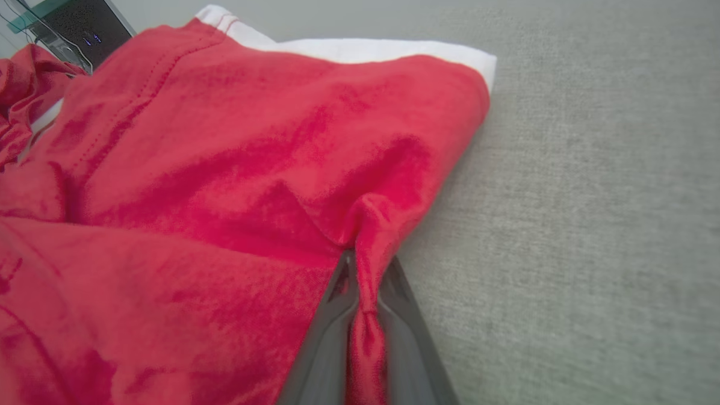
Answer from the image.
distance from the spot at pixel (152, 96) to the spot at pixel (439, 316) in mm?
about 147 mm
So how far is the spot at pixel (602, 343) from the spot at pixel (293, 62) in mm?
about 139 mm
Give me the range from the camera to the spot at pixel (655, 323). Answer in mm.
about 60 mm
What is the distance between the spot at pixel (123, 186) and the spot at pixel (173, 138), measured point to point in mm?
about 28 mm
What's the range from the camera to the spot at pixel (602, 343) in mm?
about 61 mm
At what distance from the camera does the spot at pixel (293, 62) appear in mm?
about 130 mm
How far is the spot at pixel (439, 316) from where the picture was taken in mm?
about 76 mm
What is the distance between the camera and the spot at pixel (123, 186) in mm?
about 120 mm
